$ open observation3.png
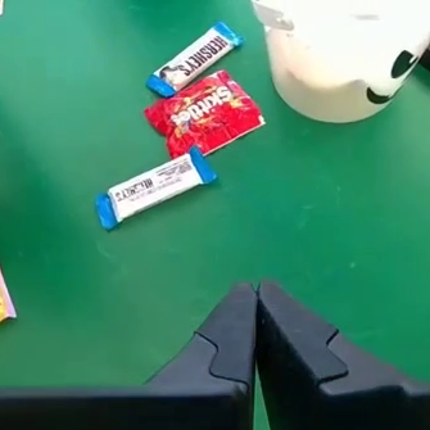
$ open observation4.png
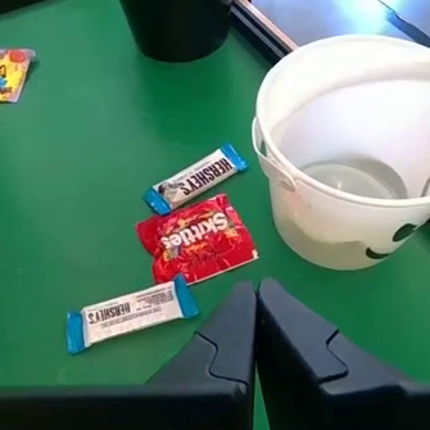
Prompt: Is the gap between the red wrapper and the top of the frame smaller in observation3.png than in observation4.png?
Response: yes

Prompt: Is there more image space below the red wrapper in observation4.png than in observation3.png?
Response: no

